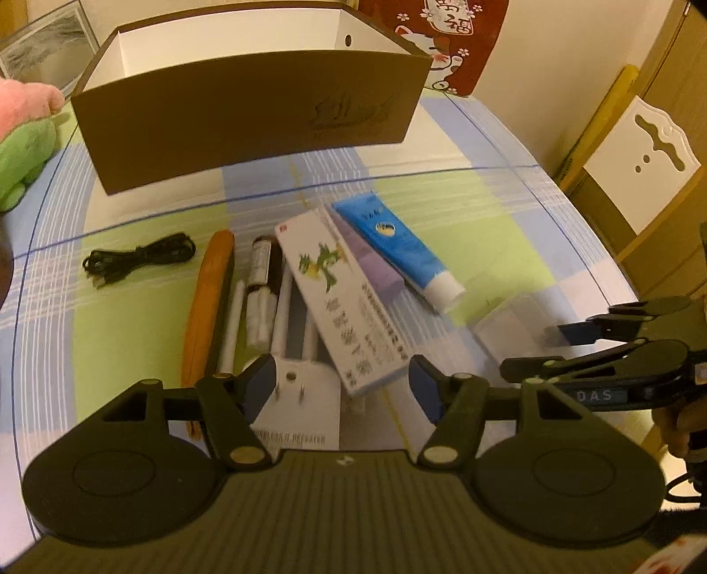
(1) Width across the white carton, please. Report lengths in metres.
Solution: ~0.04 m
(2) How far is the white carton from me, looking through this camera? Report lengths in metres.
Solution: ~0.19 m
